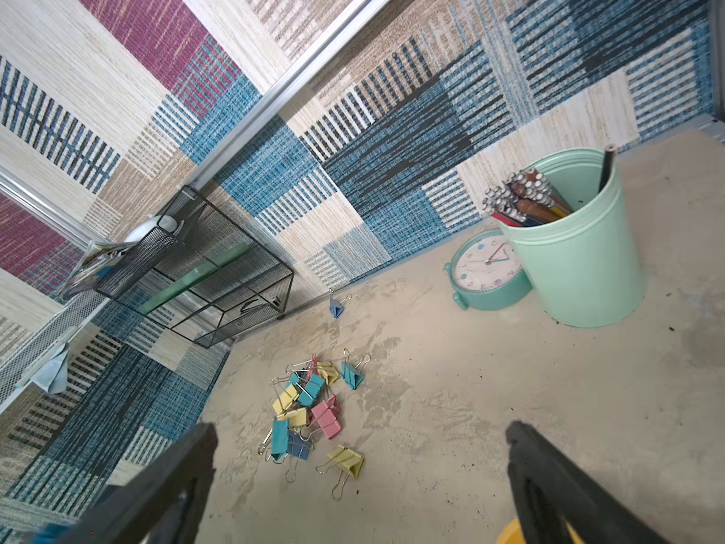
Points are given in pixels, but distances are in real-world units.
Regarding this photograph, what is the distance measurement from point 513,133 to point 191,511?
592mm

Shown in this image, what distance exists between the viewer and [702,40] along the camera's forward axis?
0.400m

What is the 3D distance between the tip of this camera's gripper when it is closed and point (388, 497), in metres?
0.354

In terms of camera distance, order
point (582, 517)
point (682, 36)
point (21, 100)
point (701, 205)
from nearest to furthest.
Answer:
point (582, 517), point (701, 205), point (682, 36), point (21, 100)

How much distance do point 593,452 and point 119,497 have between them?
36.5cm

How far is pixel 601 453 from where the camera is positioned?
283 millimetres

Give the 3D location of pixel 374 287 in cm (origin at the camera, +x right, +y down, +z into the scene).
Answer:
(2.7, 3.2, 67.8)

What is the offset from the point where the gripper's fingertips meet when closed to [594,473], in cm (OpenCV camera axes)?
(20.8, 11.9, 18.2)

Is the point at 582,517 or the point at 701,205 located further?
the point at 701,205

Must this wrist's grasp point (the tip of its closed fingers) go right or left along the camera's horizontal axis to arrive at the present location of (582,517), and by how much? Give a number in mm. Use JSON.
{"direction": "right", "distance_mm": 47}

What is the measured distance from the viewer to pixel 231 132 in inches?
21.26

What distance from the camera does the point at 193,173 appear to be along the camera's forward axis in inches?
23.69

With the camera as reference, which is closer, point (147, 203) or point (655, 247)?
point (655, 247)

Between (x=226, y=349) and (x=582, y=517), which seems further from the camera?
(x=226, y=349)

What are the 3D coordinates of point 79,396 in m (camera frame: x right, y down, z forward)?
(-0.652, 0.267, 0.698)

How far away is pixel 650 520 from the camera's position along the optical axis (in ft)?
0.795

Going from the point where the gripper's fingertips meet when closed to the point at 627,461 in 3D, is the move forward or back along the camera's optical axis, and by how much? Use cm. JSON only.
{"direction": "forward", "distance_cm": 17.4}

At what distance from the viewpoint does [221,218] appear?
27.82 inches

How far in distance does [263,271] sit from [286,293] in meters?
0.100

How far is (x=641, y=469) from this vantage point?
262 millimetres

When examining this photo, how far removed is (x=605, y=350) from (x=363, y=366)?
0.349 meters

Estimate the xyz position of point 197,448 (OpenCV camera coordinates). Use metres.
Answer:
(-0.046, 0.046, 0.086)

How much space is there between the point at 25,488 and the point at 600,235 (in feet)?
3.363

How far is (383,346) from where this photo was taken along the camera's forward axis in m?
0.550

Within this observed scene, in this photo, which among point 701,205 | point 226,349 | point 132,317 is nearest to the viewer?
point 701,205

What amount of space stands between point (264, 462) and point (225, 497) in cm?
9.8

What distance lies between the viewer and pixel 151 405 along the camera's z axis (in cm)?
80.1
